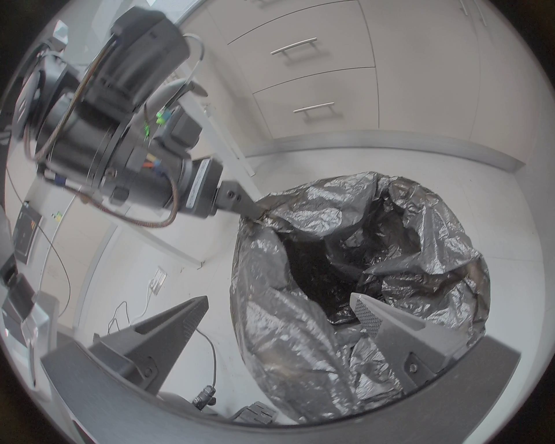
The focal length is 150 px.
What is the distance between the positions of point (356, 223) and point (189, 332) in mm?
165

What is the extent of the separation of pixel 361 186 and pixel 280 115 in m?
0.562

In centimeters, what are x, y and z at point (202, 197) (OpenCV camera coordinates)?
(-5.8, -1.9, 10.9)

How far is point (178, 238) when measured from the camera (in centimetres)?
67.5

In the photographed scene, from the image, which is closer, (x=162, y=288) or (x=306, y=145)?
(x=162, y=288)

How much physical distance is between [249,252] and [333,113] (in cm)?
58.1

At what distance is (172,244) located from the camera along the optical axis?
26.22 inches

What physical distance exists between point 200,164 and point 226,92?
0.655 meters

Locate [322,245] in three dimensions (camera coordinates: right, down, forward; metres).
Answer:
(0.049, 0.026, 0.157)

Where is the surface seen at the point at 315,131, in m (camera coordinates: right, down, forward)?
(0.158, -0.368, 0.551)

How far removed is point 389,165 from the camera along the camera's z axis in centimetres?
46.5

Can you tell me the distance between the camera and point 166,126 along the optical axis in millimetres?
98

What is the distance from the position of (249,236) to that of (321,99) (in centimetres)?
55.9

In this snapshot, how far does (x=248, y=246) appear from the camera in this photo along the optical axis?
0.137m

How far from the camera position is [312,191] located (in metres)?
0.172

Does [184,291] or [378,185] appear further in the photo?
[184,291]

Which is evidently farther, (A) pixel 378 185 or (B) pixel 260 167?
(B) pixel 260 167

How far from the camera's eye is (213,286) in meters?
0.443

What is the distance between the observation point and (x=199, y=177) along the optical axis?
0.108 metres

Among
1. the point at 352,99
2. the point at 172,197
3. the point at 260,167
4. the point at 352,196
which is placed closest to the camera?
the point at 172,197

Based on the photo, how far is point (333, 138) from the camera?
593 mm

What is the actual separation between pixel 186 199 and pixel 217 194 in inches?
1.02

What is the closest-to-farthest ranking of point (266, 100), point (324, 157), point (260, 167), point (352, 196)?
point (352, 196) < point (266, 100) < point (324, 157) < point (260, 167)
